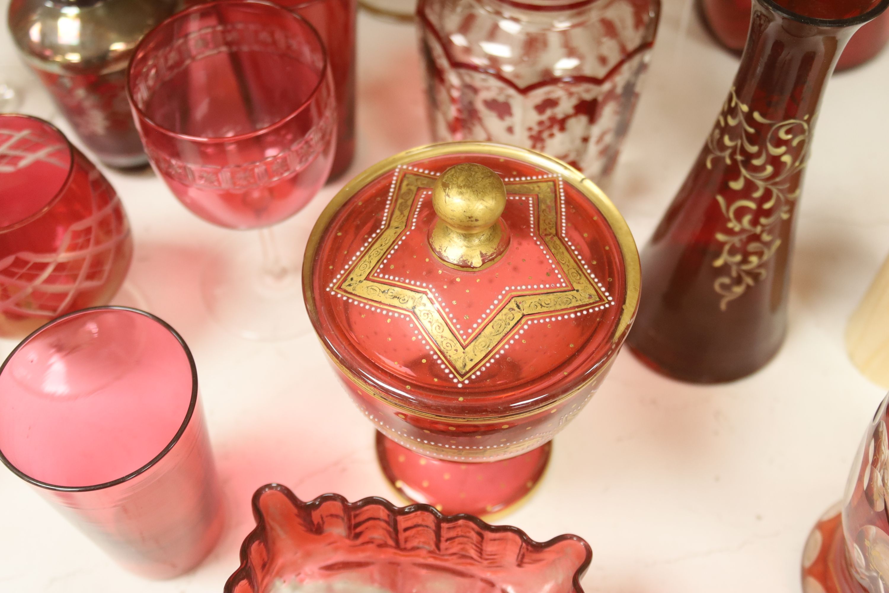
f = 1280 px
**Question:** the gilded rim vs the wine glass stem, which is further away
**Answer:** That's the wine glass stem.

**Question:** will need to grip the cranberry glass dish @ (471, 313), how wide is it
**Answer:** It measures about 12.6 centimeters.

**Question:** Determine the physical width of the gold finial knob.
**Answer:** I'd say 2.1 centimeters.

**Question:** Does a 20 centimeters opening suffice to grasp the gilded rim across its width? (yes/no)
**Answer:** yes

